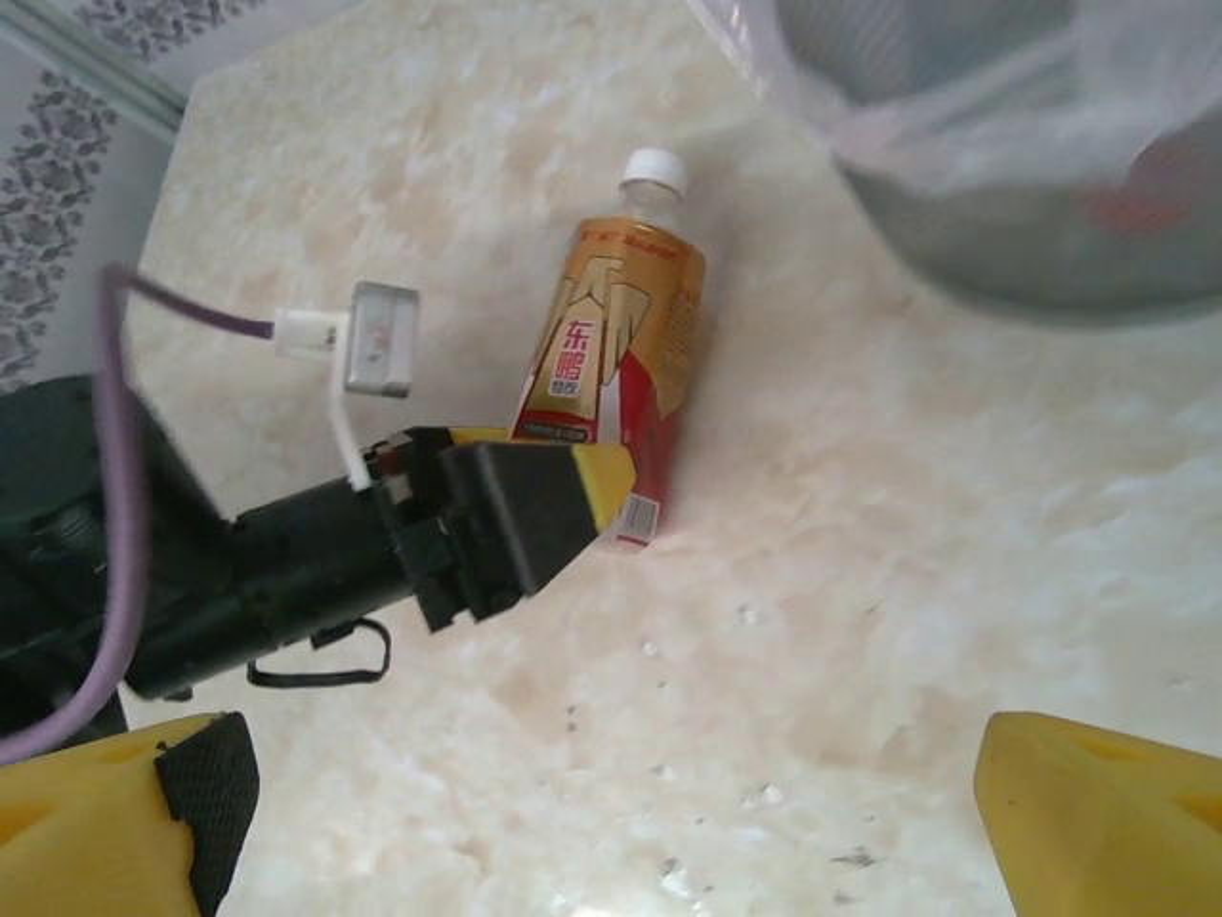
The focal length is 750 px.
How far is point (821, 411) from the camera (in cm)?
33.8
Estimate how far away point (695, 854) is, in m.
0.315
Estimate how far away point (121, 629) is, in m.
0.211
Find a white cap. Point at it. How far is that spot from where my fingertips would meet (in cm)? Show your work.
Where the fingertips would meet: at (616, 750), depth ≈ 9.3 cm
White cap: at (652, 163), depth ≈ 35.0 cm
Forward = object depth - fingertip depth = 35.0 - 9.3 = 25.7 cm
Right of the fingertips ≈ 1.8 cm
Down from the fingertips ≈ -17.7 cm
Total distance = √(forward² + right² + down²) = √(25.7² + 1.8² + (-17.7)²) = 31.3 cm
